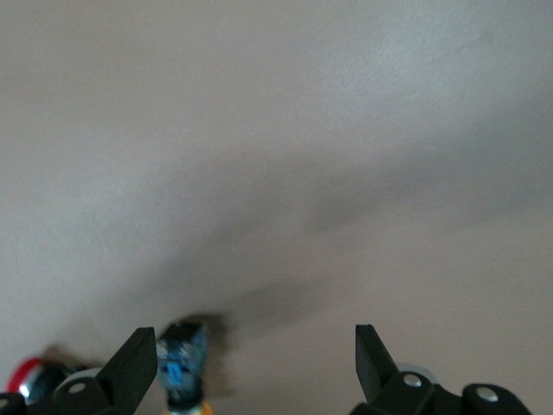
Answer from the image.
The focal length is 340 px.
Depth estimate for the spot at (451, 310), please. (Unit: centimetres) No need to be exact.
I'd say 26 cm.

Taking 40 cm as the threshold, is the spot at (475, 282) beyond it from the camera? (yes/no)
No

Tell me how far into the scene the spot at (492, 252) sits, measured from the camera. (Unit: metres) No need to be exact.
Depth: 0.25 m.

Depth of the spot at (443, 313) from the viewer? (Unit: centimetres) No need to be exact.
The depth is 26 cm.

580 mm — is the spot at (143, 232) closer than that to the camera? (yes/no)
Yes

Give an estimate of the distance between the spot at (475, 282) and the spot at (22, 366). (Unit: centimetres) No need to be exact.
Just about 39 cm.

